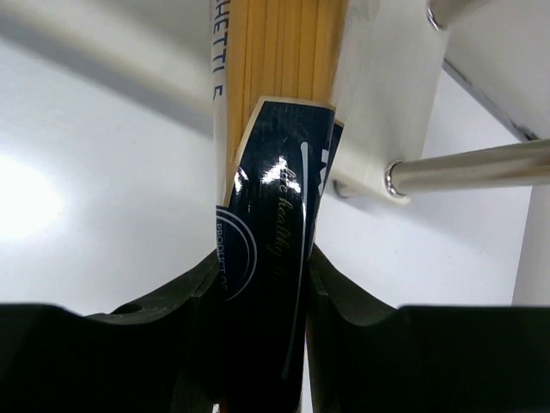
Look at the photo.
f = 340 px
1. Is the distance from the camera to the point at 40,51 greater than the distance to the point at 406,282? Return JSON.
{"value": false}
2. Find a post. Give the pixel, then the depth in mm. Return JSON.
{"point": [481, 168], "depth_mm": 204}
3. Measured from the camera, is the point at 203,299 farther than the point at 384,66? Return JSON.
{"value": false}
4. Do you see a spaghetti pack anywhere? Return JSON.
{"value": true}
